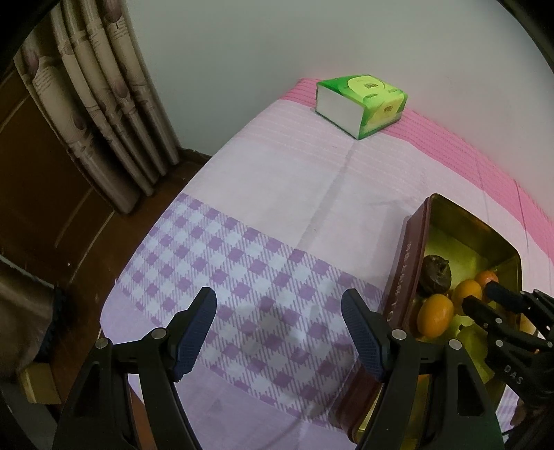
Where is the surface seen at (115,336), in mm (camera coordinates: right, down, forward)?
(-172, 108, 157)

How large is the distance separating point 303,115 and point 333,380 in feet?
1.136

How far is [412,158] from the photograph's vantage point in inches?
9.86

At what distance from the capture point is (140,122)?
2.079 feet

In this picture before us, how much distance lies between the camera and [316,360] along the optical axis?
0.149m

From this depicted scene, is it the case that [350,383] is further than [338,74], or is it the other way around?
[338,74]

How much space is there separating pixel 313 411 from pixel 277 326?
8.4 centimetres

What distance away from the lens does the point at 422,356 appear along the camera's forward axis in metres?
0.057

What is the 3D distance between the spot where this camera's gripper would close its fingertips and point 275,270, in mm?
57

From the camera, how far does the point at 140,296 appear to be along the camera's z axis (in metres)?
0.177

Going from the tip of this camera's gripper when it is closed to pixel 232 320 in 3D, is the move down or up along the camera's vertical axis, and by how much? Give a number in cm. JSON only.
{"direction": "down", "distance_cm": 3.9}

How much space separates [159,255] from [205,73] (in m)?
0.584

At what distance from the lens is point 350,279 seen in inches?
7.03

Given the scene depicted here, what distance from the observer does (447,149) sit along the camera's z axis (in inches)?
10.55

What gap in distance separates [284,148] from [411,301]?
0.227 meters

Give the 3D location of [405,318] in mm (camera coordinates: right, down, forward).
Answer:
(88, 58, 119)

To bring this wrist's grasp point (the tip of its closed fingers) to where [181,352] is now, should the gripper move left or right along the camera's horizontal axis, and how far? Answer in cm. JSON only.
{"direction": "left", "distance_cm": 3.5}

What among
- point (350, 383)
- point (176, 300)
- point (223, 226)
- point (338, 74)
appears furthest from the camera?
point (338, 74)

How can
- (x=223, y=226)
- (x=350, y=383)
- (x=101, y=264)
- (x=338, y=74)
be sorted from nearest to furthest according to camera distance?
(x=350, y=383), (x=223, y=226), (x=338, y=74), (x=101, y=264)

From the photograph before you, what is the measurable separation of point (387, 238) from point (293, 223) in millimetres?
98

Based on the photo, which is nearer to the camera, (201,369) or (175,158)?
(201,369)

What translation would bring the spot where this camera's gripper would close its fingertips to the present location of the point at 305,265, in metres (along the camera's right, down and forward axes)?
(0.025, -0.007, 0.057)

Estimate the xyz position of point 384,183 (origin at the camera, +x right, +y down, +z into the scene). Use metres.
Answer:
(0.129, -0.061, 0.229)

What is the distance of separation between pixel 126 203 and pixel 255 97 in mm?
711

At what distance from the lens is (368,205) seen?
8.44 inches

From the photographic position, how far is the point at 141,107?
0.613m

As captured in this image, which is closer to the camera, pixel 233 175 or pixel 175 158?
pixel 233 175
